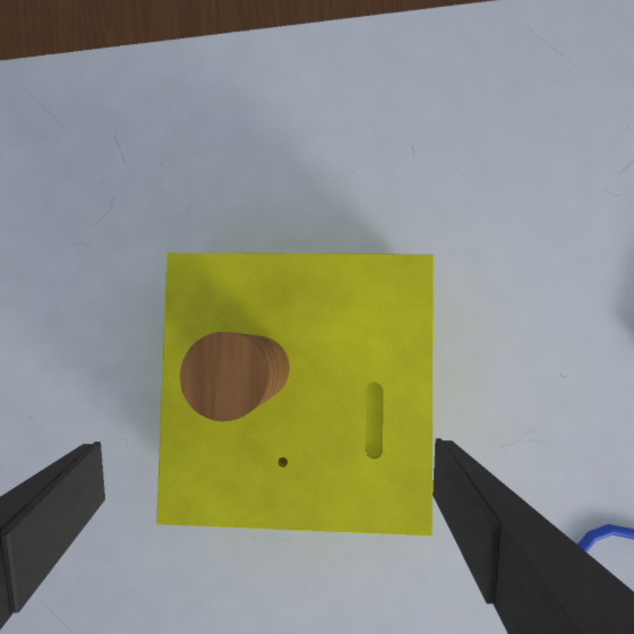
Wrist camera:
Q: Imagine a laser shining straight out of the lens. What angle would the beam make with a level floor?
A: About 85°
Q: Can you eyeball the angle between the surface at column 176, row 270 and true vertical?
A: About 90°
